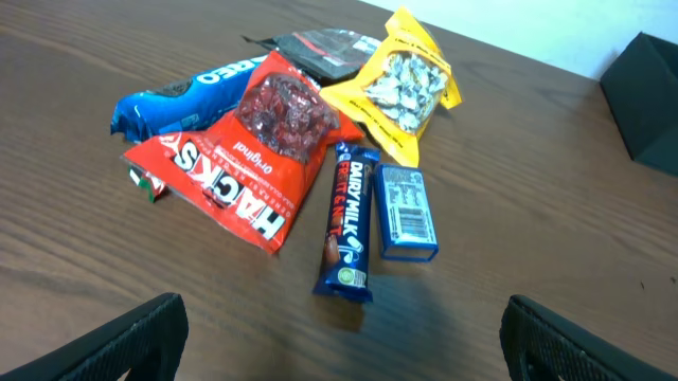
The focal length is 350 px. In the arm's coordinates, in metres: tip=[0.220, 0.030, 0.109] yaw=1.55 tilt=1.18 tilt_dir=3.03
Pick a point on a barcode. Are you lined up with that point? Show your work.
Barcode: pixel (413, 217)
Spot straight below the gripper: below the image
Error right in the image: about 0.076 m
Error up in the image: about 0.115 m
Image right, in the arm's axes = (cos(yaw), sin(yaw)) = (cos(1.55), sin(1.55)) = (0.021, 1.000)
Image up, in the arm's axes = (-sin(yaw), cos(yaw)) = (-1.000, 0.021)
Move = error right * image right + error up * image up = 0.076 * (0.021, 1.000) + 0.115 * (-1.000, 0.021) = (-0.113, 0.078) m
New position = tip + move = (0.220, 0.030) + (-0.113, 0.078) = (0.107, 0.108) m
Length of the move = sqrt((-0.113)^2 + 0.078^2) = 0.137 m
Lined up (within 0.02 m)? 0.137 >= 0.02, so no
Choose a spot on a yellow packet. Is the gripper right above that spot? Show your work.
Yellow packet: pixel (389, 98)
Spot straight below the gripper: below the image
Error right in the image: about 0.060 m
Error up in the image: about 0.228 m
Image right, in the arm's axes = (cos(yaw), sin(yaw)) = (cos(1.55), sin(1.55)) = (0.021, 1.000)
Image up, in the arm's axes = (-sin(yaw), cos(yaw)) = (-1.000, 0.021)
Move = error right * image right + error up * image up = 0.060 * (0.021, 1.000) + 0.228 * (-1.000, 0.021) = (-0.227, 0.065) m
New position = tip + move = (0.220, 0.030) + (-0.227, 0.065) = (-0.007, 0.095) m
Length of the move = sqrt((-0.227)^2 + 0.065^2) = 0.236 m
Lined up (within 0.02 m)? 0.236 >= 0.02, so no
